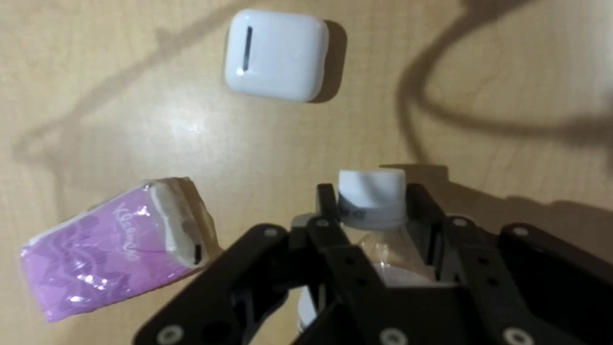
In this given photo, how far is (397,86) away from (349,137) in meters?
0.037

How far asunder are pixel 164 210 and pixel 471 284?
163mm

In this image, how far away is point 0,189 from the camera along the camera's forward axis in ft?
0.821

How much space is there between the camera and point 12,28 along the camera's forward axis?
0.235m

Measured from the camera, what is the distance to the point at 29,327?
0.258 m

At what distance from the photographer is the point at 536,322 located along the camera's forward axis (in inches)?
2.90

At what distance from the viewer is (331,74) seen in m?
0.193

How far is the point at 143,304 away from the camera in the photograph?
0.767 ft

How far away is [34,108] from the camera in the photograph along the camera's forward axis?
23.7 centimetres

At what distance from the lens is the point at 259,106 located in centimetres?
20.4

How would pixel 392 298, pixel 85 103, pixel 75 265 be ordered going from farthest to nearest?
pixel 85 103 → pixel 75 265 → pixel 392 298

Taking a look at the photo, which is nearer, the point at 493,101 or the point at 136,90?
the point at 493,101

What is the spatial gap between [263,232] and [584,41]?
173 millimetres

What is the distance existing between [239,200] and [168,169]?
51mm

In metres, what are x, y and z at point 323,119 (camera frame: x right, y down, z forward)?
(0.008, -0.030, 0.197)

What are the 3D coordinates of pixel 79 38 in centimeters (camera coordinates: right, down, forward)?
(-14.6, -8.6, 22.5)

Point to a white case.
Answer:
[276,55]

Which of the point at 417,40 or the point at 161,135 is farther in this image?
the point at 161,135
